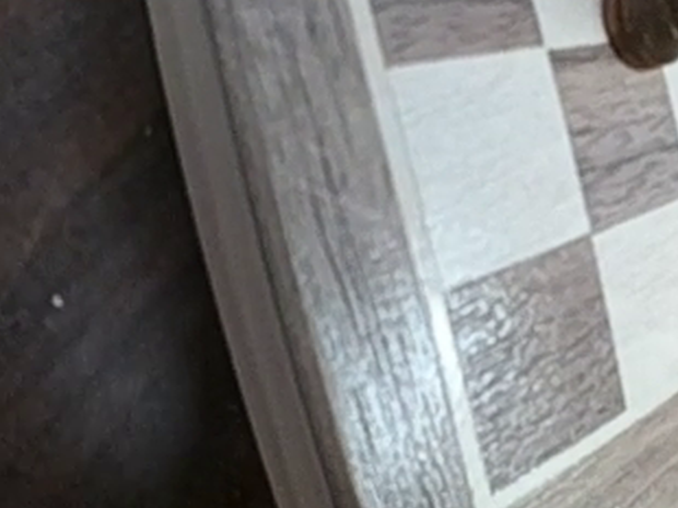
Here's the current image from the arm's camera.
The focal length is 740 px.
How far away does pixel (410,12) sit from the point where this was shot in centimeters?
10.0
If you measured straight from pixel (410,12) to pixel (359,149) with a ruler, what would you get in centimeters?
2.4
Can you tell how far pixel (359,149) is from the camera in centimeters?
9.1
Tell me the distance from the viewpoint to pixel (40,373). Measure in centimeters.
9.4
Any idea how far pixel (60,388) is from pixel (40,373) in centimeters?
0.3
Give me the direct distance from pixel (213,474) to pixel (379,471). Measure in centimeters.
2.9
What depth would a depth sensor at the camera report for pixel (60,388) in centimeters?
9.5
